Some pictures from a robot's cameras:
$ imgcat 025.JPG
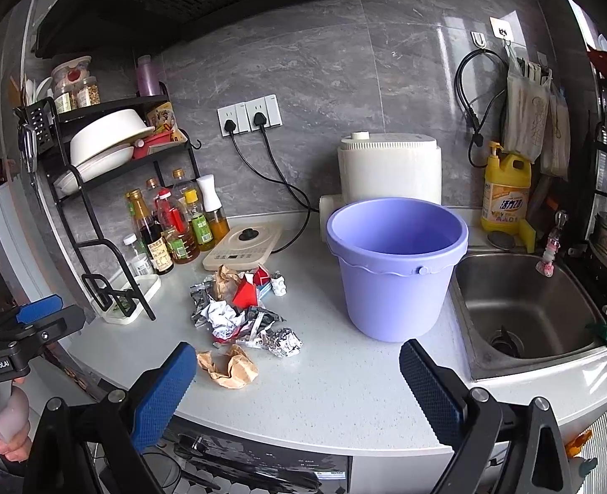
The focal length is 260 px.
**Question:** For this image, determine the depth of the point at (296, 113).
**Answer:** 600 millimeters

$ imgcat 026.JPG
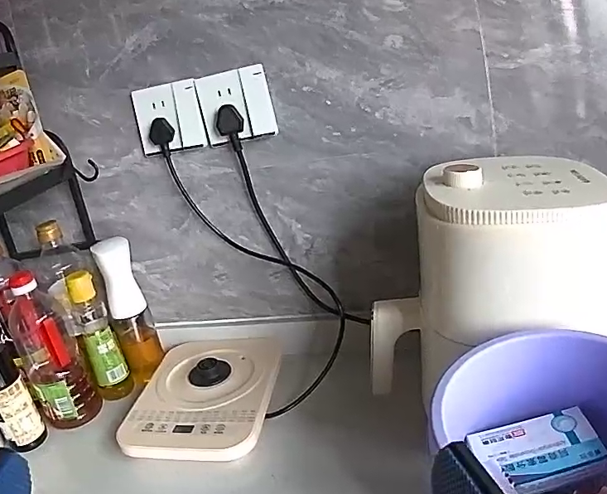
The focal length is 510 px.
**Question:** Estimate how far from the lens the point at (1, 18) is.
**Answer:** 577 millimeters

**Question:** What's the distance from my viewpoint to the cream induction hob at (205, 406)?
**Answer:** 569 millimeters

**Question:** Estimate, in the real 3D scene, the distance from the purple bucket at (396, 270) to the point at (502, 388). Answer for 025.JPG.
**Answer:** 237 millimeters

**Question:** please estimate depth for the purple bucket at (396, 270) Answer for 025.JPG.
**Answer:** 256 millimeters

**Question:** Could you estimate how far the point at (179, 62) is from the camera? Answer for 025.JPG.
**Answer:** 554 millimeters

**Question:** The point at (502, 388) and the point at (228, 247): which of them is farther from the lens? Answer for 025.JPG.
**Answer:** the point at (228, 247)

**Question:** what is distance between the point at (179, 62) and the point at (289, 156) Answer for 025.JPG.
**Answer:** 464 millimeters

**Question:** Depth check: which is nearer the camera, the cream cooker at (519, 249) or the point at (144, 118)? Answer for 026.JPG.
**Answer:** the cream cooker at (519, 249)

